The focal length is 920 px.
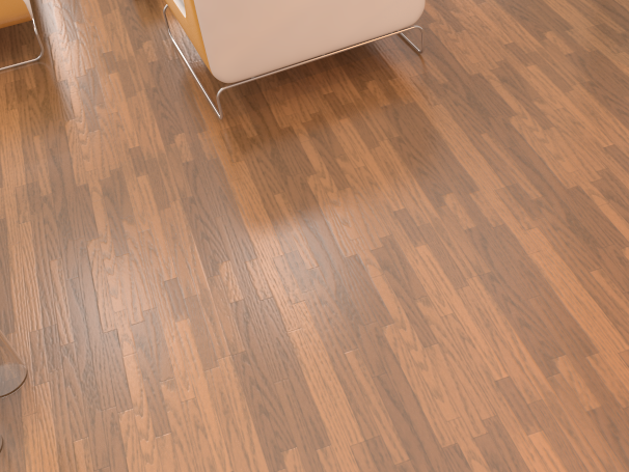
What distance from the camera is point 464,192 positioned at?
10.4ft

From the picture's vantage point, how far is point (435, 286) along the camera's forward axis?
284 centimetres

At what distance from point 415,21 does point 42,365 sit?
1.97 metres

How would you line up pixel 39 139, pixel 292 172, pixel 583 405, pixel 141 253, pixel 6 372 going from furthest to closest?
pixel 39 139, pixel 292 172, pixel 141 253, pixel 6 372, pixel 583 405

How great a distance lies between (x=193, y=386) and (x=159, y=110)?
1494mm

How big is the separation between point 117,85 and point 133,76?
85 mm

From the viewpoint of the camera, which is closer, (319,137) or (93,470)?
(93,470)

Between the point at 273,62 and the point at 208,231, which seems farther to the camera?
the point at 273,62

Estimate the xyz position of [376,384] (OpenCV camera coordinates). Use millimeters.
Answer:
(175, 419, 2592)

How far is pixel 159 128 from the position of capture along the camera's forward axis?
3.70 m

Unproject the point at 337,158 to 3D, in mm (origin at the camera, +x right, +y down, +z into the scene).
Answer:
(87, -287, 3397)

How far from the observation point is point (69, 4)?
461 centimetres

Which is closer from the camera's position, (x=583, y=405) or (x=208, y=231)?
(x=583, y=405)

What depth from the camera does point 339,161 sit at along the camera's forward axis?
3.38 metres

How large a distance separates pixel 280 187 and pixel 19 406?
1166 millimetres

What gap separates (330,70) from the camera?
3.86m

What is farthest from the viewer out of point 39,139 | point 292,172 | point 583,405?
point 39,139

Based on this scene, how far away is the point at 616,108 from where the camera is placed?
3404 millimetres

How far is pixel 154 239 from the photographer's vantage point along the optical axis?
10.5 feet

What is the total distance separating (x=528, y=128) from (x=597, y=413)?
1301 mm

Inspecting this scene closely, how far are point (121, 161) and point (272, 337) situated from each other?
1.16 metres

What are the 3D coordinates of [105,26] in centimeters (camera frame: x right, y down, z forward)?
(-99, -99, 440)

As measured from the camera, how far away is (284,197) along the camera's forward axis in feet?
10.7
